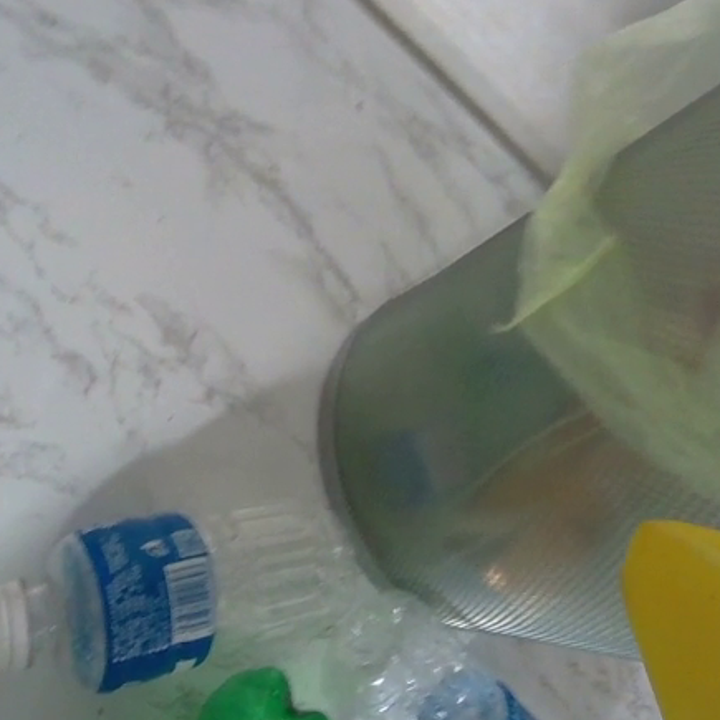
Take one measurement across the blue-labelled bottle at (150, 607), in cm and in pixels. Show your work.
True span: about 6.0 cm
Opposite edges: (132, 518), (164, 673)
Span in the image = sqrt((164 - 132)^2 + (673 - 518)^2) = 158 px
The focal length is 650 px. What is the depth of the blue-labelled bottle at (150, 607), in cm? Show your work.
Distance = focal length * true span / span in the image = 650 * 6.0 / 158 = 24.7 cm
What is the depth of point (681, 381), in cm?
18.5
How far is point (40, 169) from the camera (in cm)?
33.5
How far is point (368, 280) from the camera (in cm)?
43.4
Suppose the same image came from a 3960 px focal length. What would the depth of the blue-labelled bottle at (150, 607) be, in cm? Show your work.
Distance = focal length * true span / span in the image = 3960 * 6.0 / 158 = 150.4 cm
